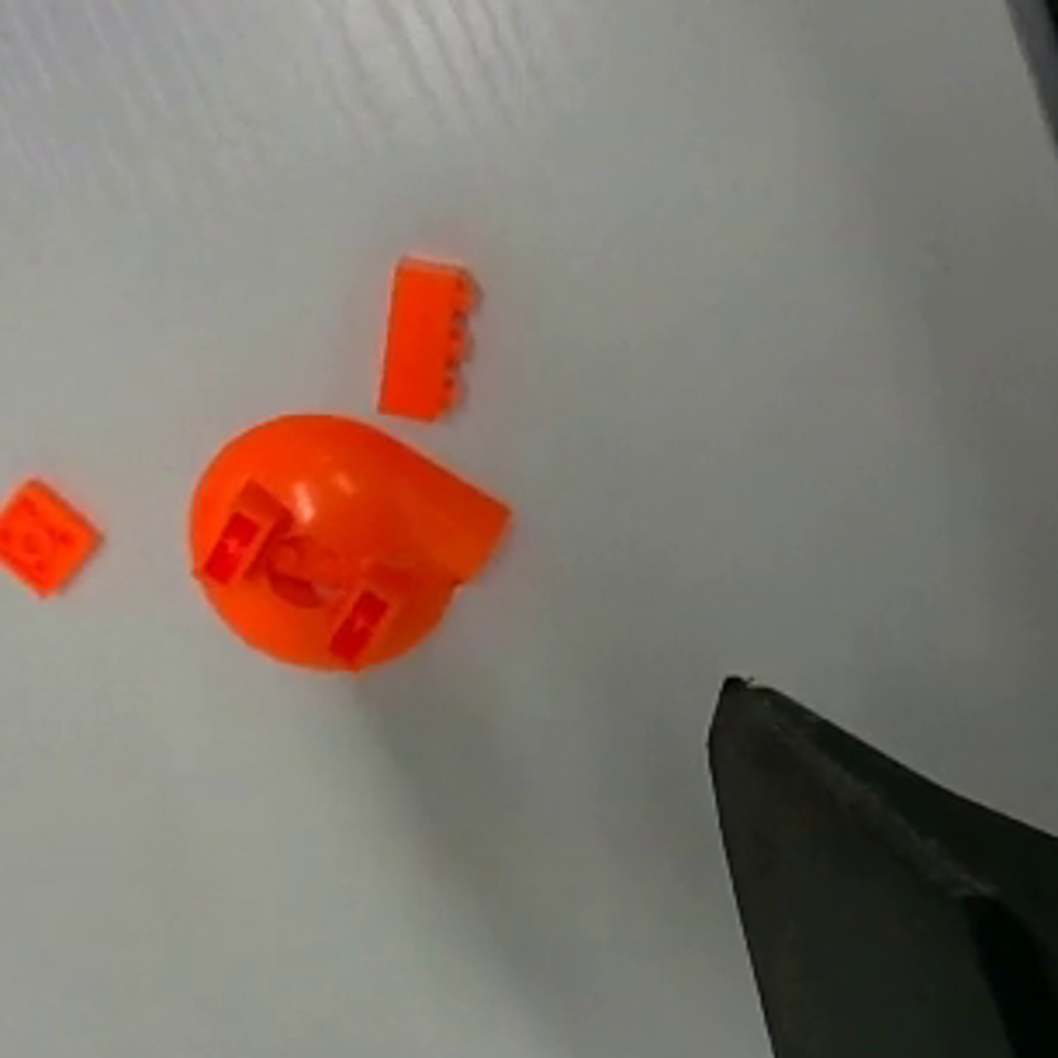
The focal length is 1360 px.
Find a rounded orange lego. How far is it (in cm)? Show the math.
Pixel: (337, 544)
Edge pixels: (209, 471), (442, 615)
Size in the image = sqrt((442 - 209)^2 + (615 - 471)^2) = 274 px
Actual size: about 4.6 cm
Depth = focal length * actual size / size in the image = 1360 * 4.6 / 274 = 22.8 cm
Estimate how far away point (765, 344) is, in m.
0.207
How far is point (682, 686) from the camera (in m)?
0.230
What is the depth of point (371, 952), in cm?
26.2
